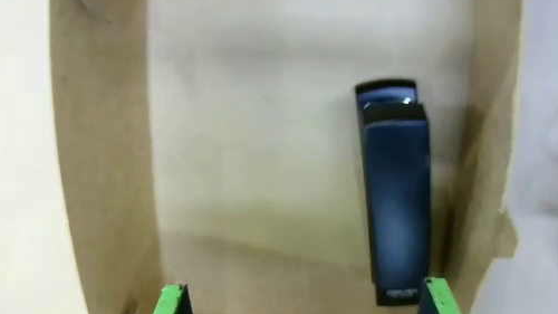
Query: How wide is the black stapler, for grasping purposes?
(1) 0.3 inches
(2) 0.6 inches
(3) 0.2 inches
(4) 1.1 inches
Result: (4) 1.1 inches
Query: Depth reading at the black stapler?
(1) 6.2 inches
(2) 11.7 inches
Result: (1) 6.2 inches
